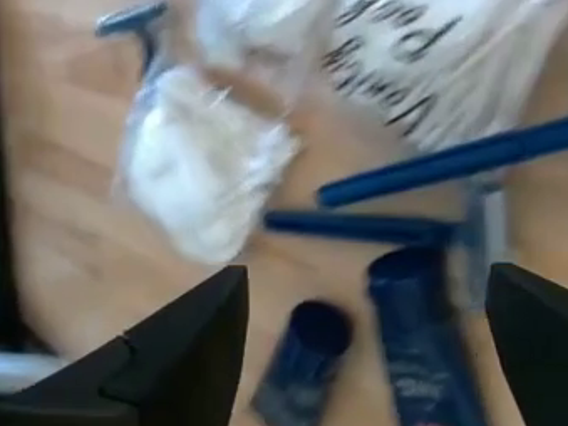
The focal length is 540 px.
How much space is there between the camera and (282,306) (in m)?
0.266

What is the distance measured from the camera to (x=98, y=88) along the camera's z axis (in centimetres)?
34.6

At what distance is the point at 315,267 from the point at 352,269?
2.1cm

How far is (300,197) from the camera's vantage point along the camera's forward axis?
24.2 cm

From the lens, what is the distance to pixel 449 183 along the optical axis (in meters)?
0.188

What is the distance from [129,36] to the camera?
0.310 meters

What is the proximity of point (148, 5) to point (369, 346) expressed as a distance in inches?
7.91

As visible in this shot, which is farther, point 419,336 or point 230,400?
point 419,336

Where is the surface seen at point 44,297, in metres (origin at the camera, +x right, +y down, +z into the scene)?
(-0.203, 0.072, 0.481)

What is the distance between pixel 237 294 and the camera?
0.095 meters

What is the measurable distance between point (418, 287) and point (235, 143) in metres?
0.107

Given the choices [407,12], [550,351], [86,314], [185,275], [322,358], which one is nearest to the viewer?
[550,351]

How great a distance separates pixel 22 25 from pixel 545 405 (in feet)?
1.396

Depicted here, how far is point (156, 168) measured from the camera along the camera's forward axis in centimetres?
26.7

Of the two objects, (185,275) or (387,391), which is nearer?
(387,391)

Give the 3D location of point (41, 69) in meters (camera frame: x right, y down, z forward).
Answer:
(-0.171, -0.102, 0.397)

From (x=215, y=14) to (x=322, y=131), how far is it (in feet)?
0.206

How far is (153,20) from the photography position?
281 millimetres

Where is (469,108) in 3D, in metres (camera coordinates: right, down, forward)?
(0.057, -0.032, 0.163)

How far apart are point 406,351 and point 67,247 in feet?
1.021

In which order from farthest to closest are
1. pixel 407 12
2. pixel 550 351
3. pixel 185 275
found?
pixel 185 275
pixel 407 12
pixel 550 351

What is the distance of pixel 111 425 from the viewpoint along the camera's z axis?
54 mm

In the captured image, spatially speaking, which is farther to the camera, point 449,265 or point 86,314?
point 86,314
